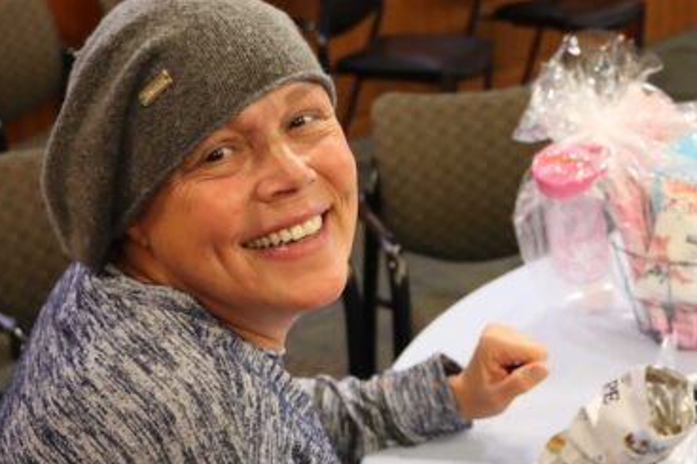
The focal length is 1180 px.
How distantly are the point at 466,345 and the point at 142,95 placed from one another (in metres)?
0.74

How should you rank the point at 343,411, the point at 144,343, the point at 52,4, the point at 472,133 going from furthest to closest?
the point at 52,4, the point at 472,133, the point at 343,411, the point at 144,343

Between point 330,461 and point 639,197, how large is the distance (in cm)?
67

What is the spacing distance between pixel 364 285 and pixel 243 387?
1.63m

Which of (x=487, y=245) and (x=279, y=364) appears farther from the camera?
(x=487, y=245)

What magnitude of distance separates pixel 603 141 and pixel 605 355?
0.29 meters

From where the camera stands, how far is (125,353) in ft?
3.08

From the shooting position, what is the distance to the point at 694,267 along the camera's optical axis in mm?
1451

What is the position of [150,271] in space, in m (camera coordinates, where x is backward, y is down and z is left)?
(-1.04, 0.04, 0.17)

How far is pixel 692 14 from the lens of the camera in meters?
6.79

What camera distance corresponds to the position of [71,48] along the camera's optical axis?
398 centimetres

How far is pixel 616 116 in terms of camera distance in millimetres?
1578

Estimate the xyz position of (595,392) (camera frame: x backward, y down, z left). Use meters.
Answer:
(-1.43, 0.20, -0.30)

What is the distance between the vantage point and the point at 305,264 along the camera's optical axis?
105cm

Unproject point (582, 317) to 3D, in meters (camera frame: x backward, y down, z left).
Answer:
(-1.63, 0.12, -0.33)

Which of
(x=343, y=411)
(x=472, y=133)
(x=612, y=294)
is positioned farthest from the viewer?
(x=472, y=133)

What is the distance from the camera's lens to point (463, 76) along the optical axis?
415 centimetres

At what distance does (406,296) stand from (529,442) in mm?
1003

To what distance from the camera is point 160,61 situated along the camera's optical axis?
37.7 inches

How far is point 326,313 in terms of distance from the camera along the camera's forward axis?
3.53 m

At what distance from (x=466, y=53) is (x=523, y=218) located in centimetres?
262

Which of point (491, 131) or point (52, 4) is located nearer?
point (491, 131)

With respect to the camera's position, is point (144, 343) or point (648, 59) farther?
point (648, 59)
